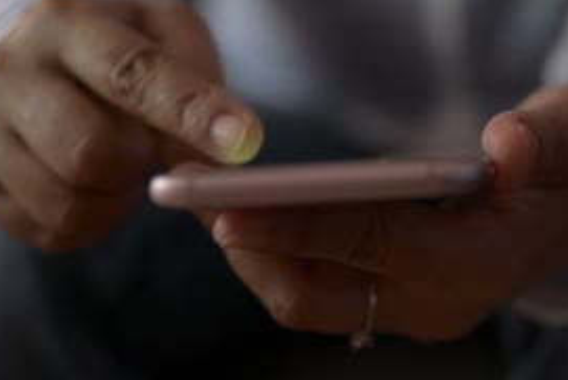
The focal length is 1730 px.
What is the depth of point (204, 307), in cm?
76.3
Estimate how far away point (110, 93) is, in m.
0.627
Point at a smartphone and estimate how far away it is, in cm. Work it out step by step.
Pixel: (321, 181)
Opposite edges: (149, 190), (489, 177)
Apparent span = √((489 − 149)² + (190 − 177)²) = 340 px
Actual span ≈ 10.5 cm
Distance from the camera = focal length × actual span ÷ apparent span = 1730 × 10.5 ÷ 340 = 53.4 cm
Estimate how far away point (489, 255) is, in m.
0.615
